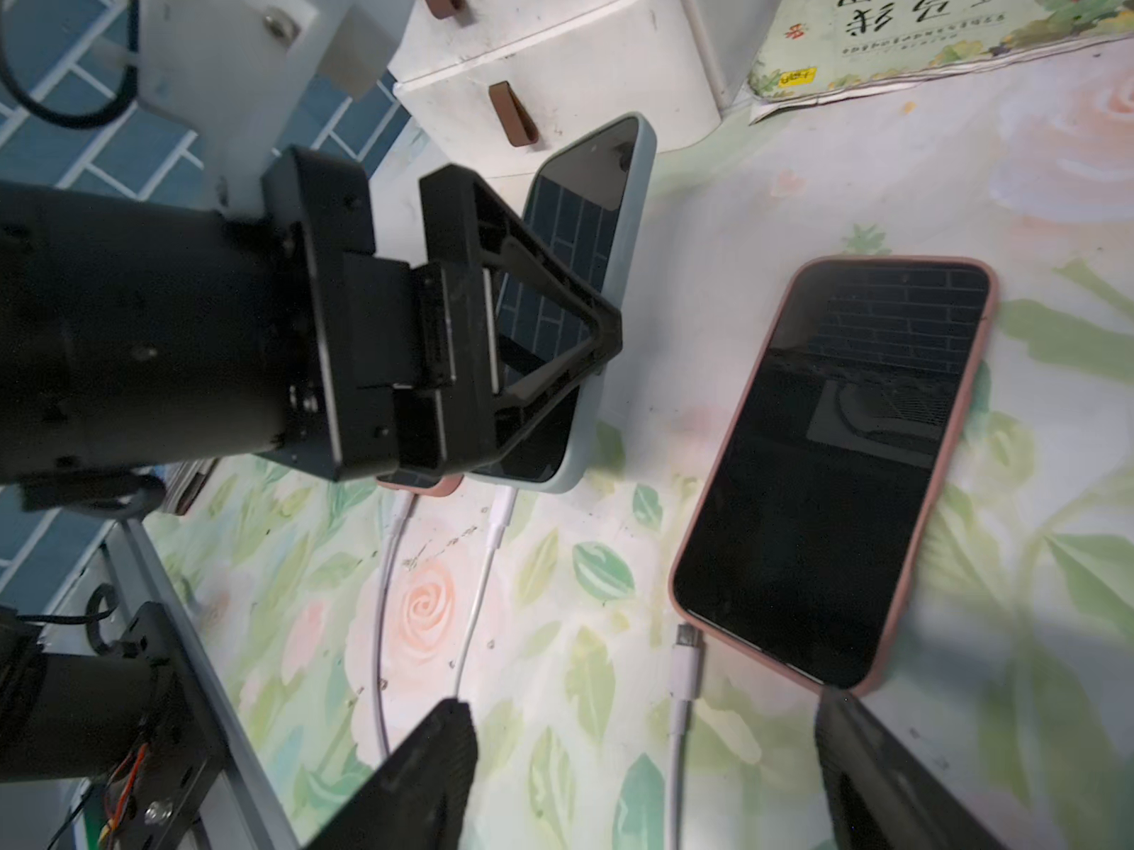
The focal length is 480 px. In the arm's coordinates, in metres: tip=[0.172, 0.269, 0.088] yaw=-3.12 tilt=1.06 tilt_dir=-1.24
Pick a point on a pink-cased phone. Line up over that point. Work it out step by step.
Pink-cased phone: pixel (835, 472)
Spot straight below the gripper: (750, 721)
Offset right in the picture ≈ 0.042 m
Offset up in the picture ≈ 0.071 m
Picture right, in the arm's axes = (cos(yaw), sin(yaw)) = (cos(-3.12), sin(-3.12)) = (-1.000, -0.022)
Picture up, in the arm's axes = (-sin(yaw), cos(yaw)) = (0.022, -1.000)
Move = offset right × picture right + offset up × picture up = 0.042 × (-1.000, -0.022) + 0.071 × (0.022, -1.000) = (-0.040, -0.072) m
Target = tip + move = (0.172, 0.269) + (-0.040, -0.072) = (0.132, 0.197) m
Length of the move = √((-0.040)² + (-0.072)²) = 0.082 m
Lined up to begin with (within 0.02 m)? 0.082 ≥ 0.02, so no
